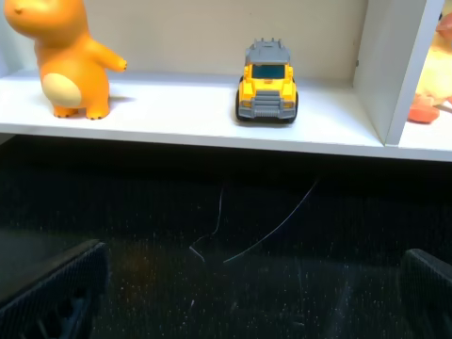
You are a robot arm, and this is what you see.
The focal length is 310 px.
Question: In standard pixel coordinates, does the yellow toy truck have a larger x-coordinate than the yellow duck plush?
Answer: no

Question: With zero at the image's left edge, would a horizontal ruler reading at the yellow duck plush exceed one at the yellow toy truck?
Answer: yes

